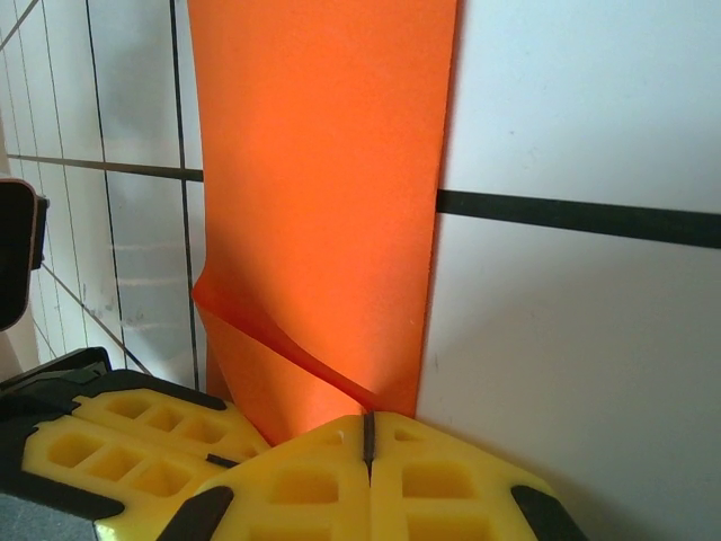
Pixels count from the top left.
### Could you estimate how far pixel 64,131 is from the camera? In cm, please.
Close to 28.1 centimeters.

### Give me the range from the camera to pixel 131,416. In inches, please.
4.9 inches from the camera.

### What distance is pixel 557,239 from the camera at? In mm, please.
Approximately 64 millimeters.

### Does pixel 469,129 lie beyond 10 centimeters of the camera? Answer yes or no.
No.

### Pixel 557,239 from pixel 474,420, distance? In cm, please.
Close to 3.6 centimeters.

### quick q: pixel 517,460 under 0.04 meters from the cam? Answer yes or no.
No.

